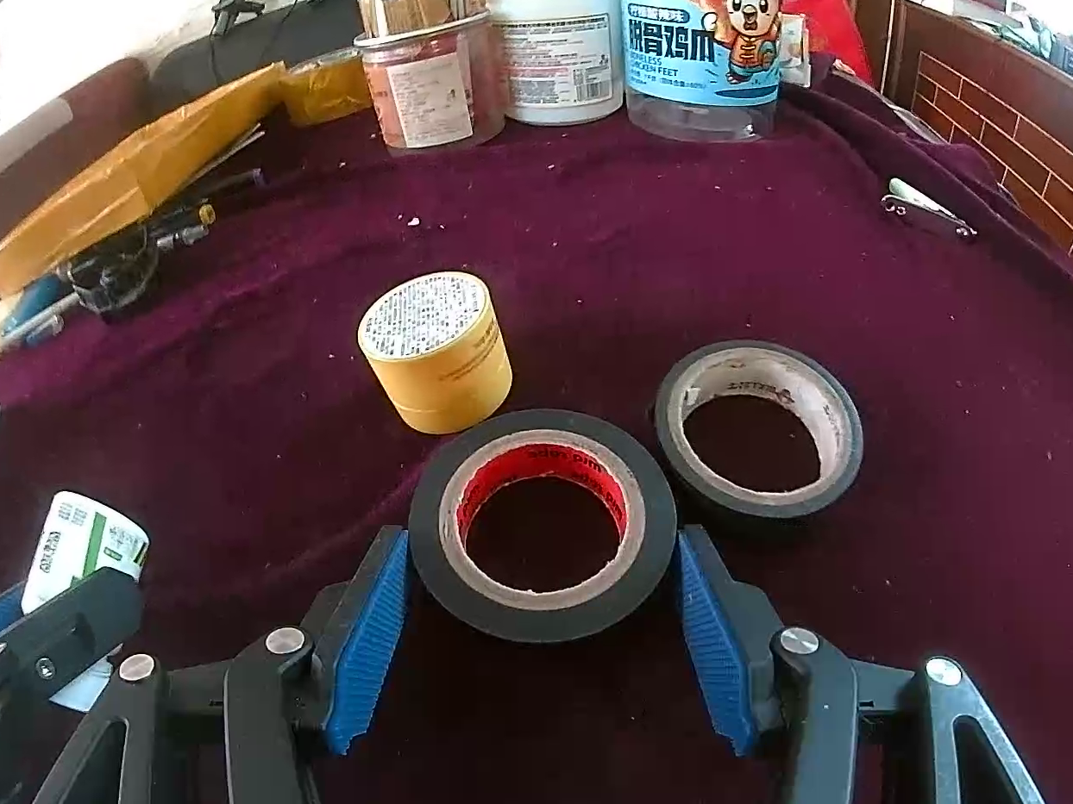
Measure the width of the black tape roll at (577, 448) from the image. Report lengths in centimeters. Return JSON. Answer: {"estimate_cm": 6.1}
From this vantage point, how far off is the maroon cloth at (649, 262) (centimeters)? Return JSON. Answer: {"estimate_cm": 20.7}
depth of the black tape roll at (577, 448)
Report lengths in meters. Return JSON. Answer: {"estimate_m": 0.129}
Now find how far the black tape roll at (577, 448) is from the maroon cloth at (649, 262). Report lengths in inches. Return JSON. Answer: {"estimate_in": 4.3}
